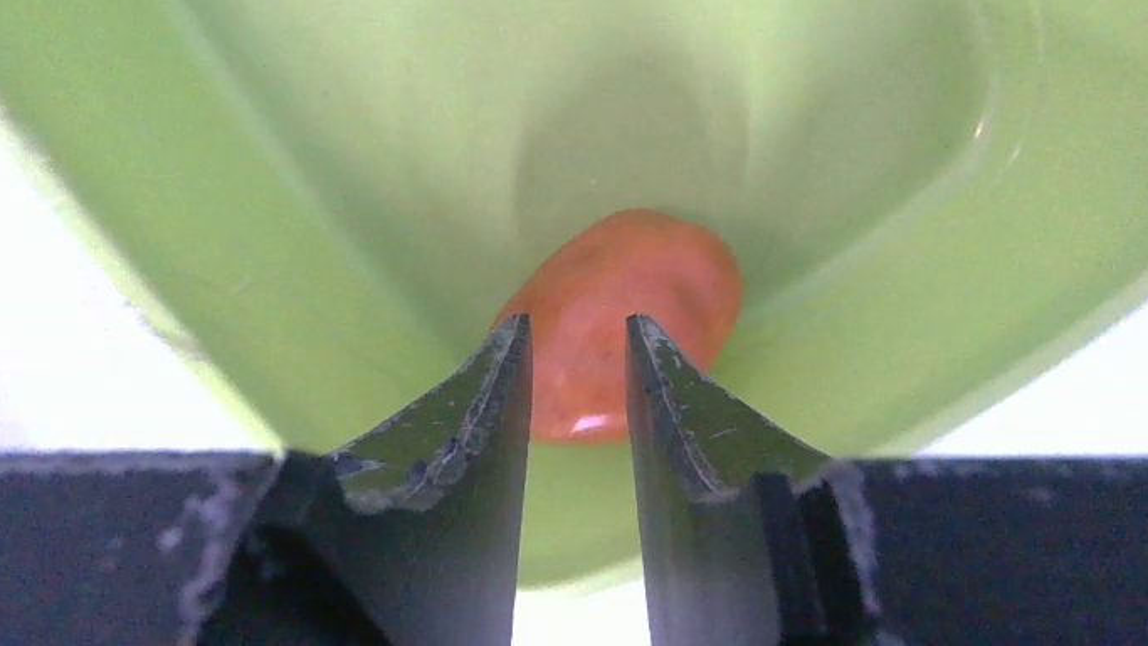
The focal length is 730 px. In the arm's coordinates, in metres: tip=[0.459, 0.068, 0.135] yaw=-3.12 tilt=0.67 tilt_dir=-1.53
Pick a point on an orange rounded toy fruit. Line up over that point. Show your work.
Orange rounded toy fruit: at (646, 263)
Going straight down, the gripper lands at: (584, 224)
Offset right in the image ≈ 0.021 m
Offset up in the image ≈ -0.009 m
Image right, in the arm's axes = (cos(yaw), sin(yaw)) = (cos(-3.12), sin(-3.12)) = (-1.000, -0.022)
Image up, in the arm's axes = (-sin(yaw), cos(yaw)) = (0.022, -1.000)
Move = offset right · image right + offset up · image up = 0.021 · (-1.000, -0.022) + (-0.009) · (0.022, -1.000) = (-0.021, 0.009) m
Goal = tip + move = (0.459, 0.068) + (-0.021, 0.009) = (0.438, 0.077) m
Length of the move = √((-0.021)² + 0.009²) = 0.023 m
Already lined up (within 0.02 m)? 0.023 ≥ 0.02, so no
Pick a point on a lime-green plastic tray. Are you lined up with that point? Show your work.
Lime-green plastic tray: at (350, 58)
Going straight down, the gripper lands at: (584, 224)
Offset right in the image ≈ -0.081 m
Offset up in the image ≈ 0.058 m
Image right, in the arm's axes = (cos(yaw), sin(yaw)) = (cos(-3.12), sin(-3.12)) = (-1.000, -0.022)
Image up, in the arm's axes = (-sin(yaw), cos(yaw)) = (0.022, -1.000)
Move = offset right · image right + offset up · image up = -0.081 · (-1.000, -0.022) + 0.058 · (0.022, -1.000) = (0.082, -0.056) m
Goal = tip + move = (0.459, 0.068) + (0.082, -0.056) = (0.541, 0.012) m
Length of the move = √(0.082² + (-0.056)²) = 0.099 m
Lined up (within 0.02 m)? 0.099 ≥ 0.02, so no
